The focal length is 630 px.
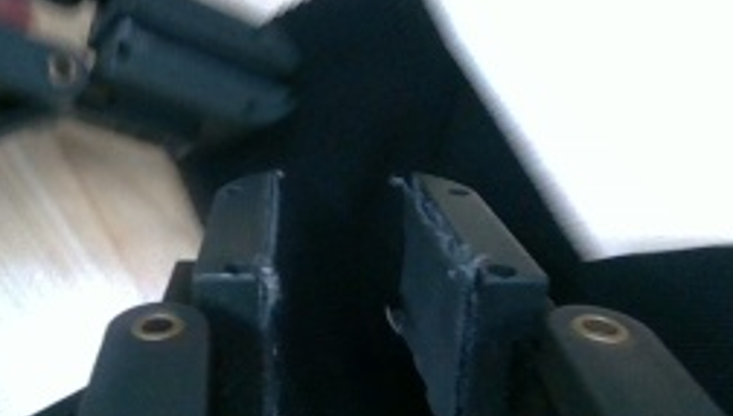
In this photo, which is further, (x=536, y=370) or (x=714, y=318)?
(x=714, y=318)

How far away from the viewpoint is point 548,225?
14.1 centimetres

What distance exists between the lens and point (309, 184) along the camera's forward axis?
129 mm

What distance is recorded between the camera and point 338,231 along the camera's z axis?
126 millimetres

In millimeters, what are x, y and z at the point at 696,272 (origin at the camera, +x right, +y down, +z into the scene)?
(66, 13, 139)

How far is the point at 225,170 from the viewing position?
5.47 inches

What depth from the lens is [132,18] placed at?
0.361ft

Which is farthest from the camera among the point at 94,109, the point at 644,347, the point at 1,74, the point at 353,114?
the point at 353,114

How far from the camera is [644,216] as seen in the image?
144 mm

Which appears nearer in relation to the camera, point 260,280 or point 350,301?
point 260,280

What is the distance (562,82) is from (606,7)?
2.3 cm

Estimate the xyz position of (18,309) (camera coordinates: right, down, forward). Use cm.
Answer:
(-8.3, 2.4, 14.1)

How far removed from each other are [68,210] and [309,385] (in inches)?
2.99

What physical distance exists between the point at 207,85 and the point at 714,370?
0.343ft

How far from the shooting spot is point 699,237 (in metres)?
0.143

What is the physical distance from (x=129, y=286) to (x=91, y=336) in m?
0.014

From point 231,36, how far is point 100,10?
26 mm

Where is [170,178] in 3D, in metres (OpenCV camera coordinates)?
(-0.048, -0.007, 0.149)

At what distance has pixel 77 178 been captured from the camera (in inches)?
5.90

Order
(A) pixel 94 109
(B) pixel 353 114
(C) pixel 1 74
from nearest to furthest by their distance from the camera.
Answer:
(C) pixel 1 74, (A) pixel 94 109, (B) pixel 353 114

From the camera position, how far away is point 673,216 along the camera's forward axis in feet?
0.474

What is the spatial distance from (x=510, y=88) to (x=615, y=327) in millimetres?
93

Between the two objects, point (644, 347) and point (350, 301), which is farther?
point (350, 301)
